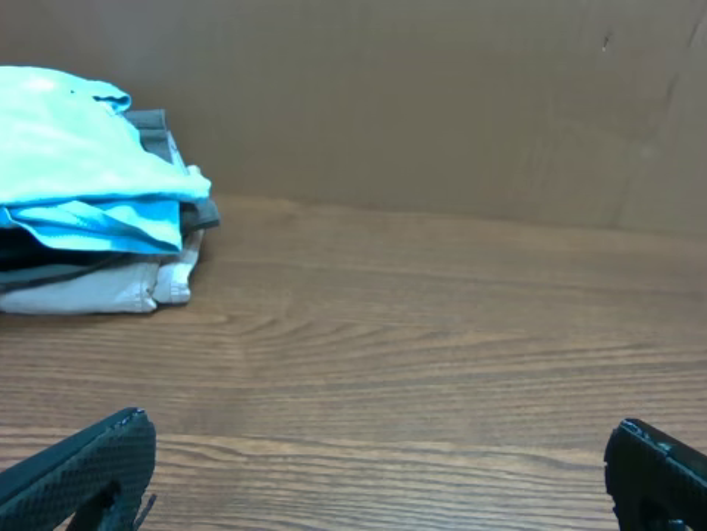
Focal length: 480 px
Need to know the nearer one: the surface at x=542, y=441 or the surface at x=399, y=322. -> The surface at x=542, y=441.
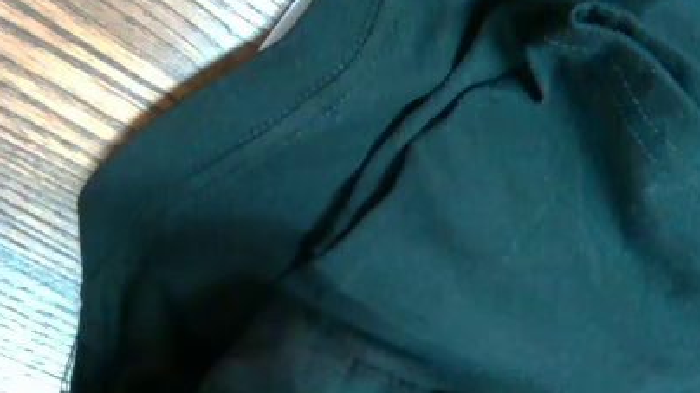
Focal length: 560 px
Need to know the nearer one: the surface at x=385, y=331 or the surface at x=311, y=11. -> The surface at x=311, y=11.
